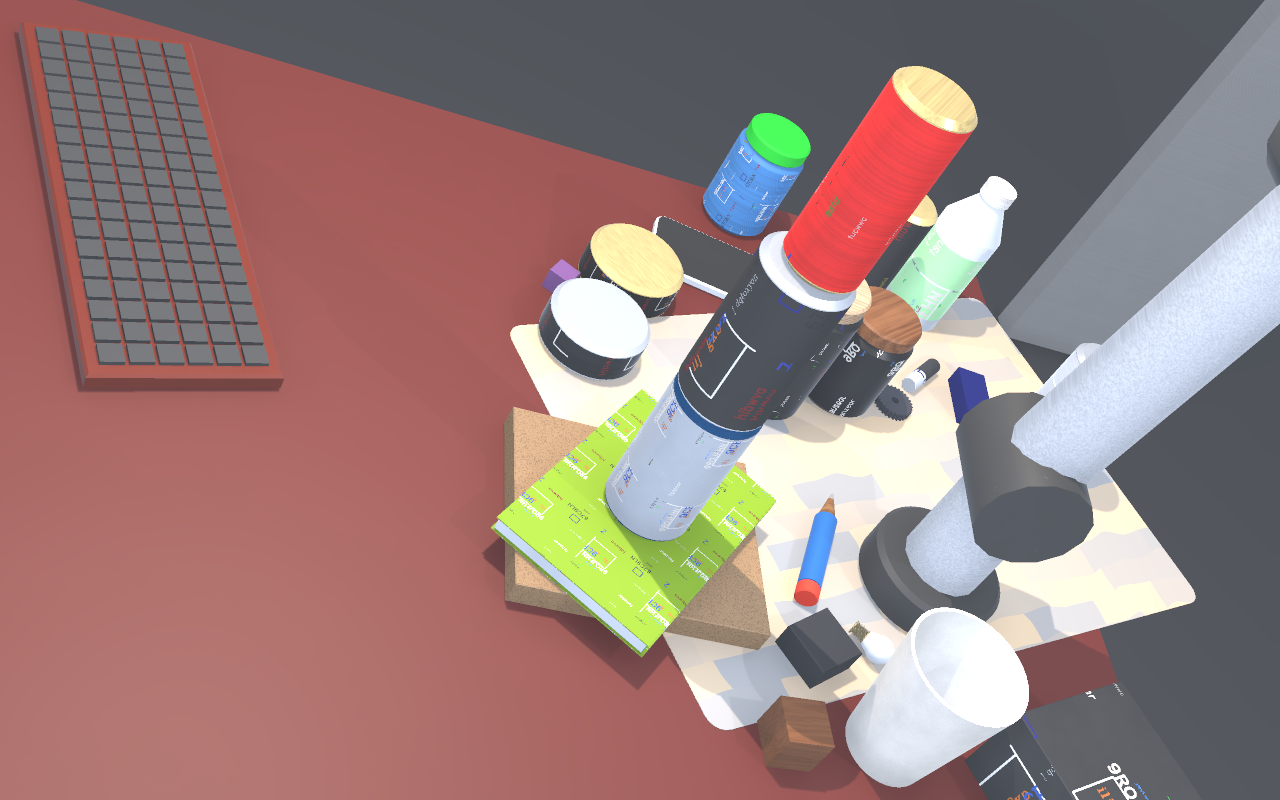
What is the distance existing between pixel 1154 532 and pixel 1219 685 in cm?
31.1

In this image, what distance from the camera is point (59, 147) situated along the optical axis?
105.6cm

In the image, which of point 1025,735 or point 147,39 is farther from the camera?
point 147,39

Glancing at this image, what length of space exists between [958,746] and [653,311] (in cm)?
44.4

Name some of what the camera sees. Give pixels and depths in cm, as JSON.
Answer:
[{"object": "keyboard", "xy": [144, 215], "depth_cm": 104.7}, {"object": "jar", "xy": [756, 174], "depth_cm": 131.6}]

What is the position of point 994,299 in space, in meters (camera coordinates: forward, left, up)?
(2.907, -0.699, 0.198)

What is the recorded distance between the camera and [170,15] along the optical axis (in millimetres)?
2410

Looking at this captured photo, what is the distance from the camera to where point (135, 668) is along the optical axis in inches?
32.98

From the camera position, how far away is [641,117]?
280.2 centimetres

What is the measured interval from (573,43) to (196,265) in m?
1.940

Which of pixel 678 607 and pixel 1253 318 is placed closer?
pixel 1253 318

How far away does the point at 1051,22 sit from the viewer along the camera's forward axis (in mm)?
3951

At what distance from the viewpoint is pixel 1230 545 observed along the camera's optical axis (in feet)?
8.832

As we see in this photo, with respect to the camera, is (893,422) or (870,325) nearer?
(870,325)

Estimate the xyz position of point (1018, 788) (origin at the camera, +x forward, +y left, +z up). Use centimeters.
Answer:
(101.9, -26.2, -26.8)

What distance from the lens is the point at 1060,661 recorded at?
1.172m

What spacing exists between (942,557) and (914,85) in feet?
1.389

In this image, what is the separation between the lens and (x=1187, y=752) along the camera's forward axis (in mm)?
2275
